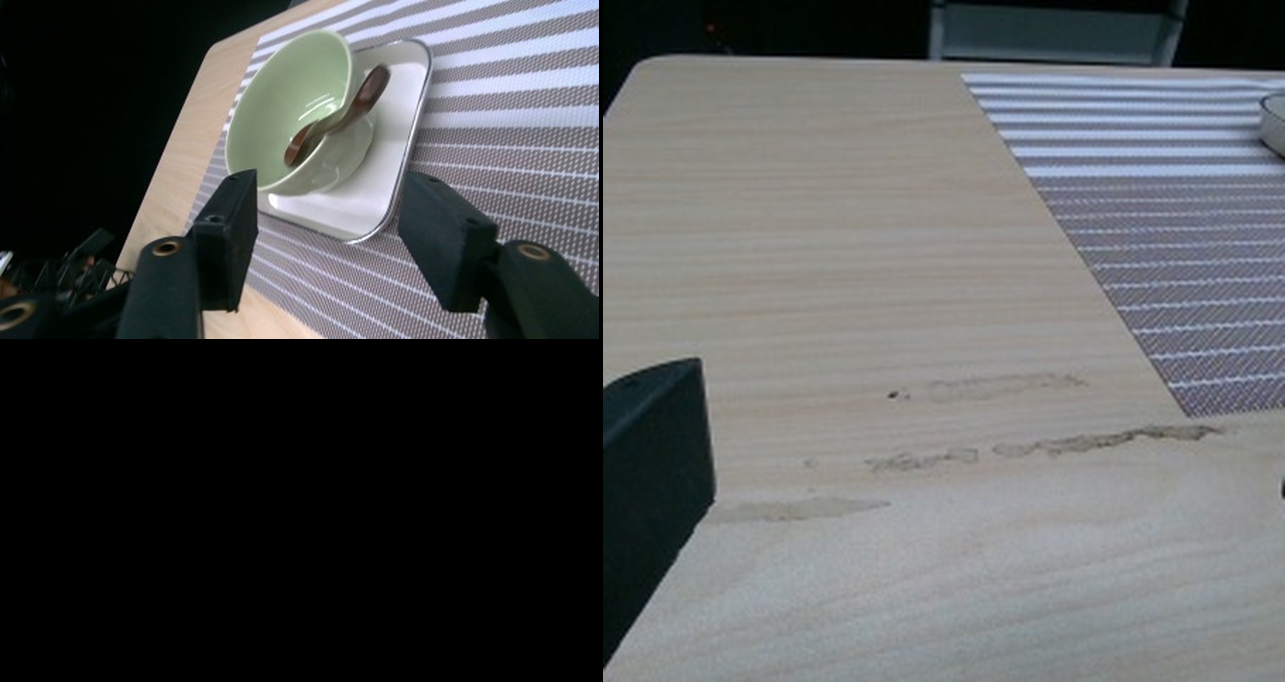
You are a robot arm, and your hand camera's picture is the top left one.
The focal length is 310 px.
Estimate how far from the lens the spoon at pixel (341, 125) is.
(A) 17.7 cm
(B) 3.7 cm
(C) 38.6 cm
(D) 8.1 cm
(A)
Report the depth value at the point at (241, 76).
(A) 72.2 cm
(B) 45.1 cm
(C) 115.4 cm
(B)
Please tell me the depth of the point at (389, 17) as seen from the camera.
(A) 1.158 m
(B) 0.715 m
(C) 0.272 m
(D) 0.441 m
(C)
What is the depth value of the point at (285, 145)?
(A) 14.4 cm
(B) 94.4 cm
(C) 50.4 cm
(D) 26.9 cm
(D)
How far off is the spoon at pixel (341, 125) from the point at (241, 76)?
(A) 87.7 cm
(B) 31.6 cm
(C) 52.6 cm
(B)
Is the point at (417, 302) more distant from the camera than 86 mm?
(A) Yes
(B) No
(A)
